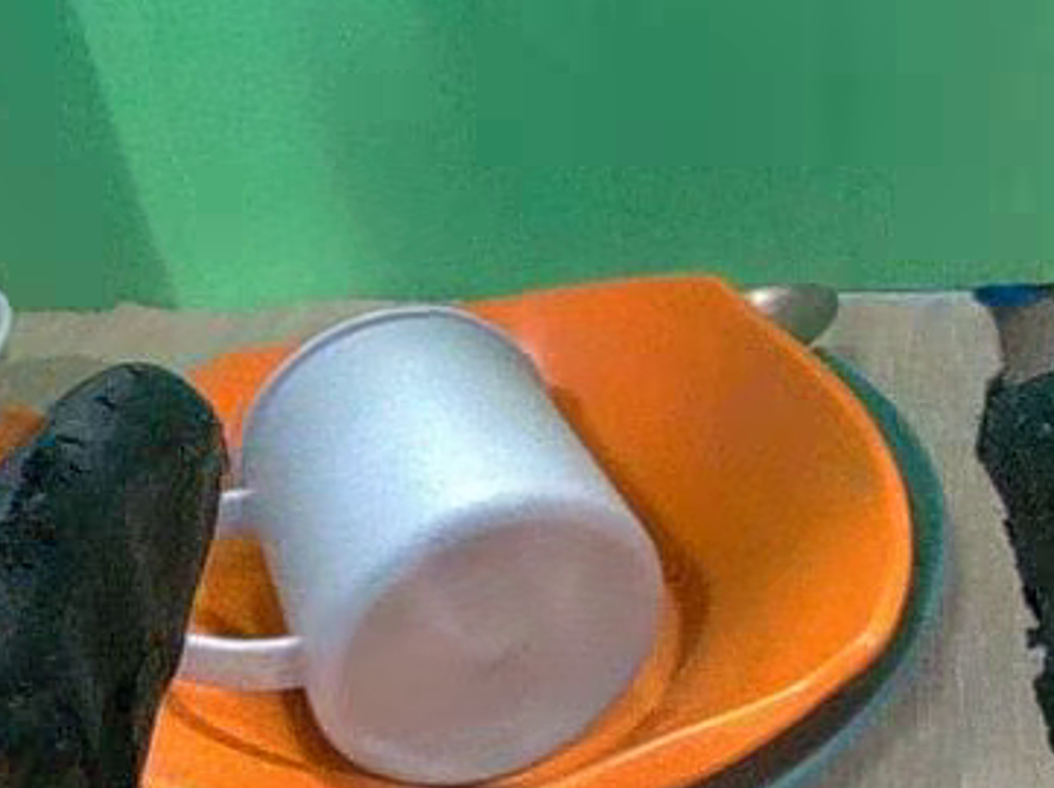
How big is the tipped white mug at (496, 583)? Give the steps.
True size: about 10.6 cm
Edges: (242, 448), (644, 662)
Size in pixels = sqrt((644 - 242)^2 + (662 - 448)^2) = 455 px
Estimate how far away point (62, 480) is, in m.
0.079
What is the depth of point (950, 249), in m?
0.427
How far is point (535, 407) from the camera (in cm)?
27.5
